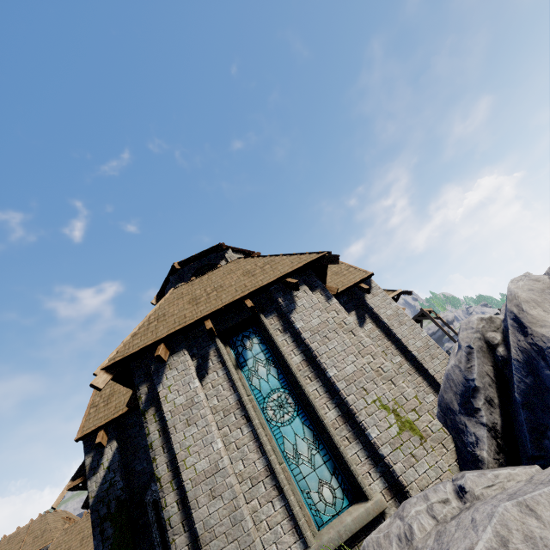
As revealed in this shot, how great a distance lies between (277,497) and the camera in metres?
5.59

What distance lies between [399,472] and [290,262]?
5.88 meters

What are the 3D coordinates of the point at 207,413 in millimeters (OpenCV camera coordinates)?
(-1578, 3247, 6434)

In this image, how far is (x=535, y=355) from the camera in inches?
209

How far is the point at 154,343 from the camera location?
7.29 metres

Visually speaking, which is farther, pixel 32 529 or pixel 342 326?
pixel 32 529

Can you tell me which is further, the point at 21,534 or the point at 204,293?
the point at 21,534

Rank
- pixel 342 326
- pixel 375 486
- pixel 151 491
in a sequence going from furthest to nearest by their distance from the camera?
pixel 151 491 → pixel 342 326 → pixel 375 486

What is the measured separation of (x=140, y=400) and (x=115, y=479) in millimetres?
3679

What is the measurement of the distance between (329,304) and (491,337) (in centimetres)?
379

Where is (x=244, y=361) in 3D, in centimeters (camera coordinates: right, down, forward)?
(-83, 235, 748)

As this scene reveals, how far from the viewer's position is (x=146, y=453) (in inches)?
350

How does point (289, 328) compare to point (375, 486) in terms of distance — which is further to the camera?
point (289, 328)

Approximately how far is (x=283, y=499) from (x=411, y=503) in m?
2.41

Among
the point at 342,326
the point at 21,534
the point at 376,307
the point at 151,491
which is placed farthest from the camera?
the point at 21,534

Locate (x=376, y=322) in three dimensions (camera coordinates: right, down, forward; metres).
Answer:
(3.98, 1.86, 10.75)

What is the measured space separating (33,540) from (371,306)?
40.0 m

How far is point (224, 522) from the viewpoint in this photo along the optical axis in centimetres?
527

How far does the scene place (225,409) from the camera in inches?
262

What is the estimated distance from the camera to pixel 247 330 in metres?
8.00

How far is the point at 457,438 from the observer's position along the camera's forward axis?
576cm

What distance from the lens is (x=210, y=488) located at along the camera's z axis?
560cm

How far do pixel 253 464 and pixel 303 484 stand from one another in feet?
3.68
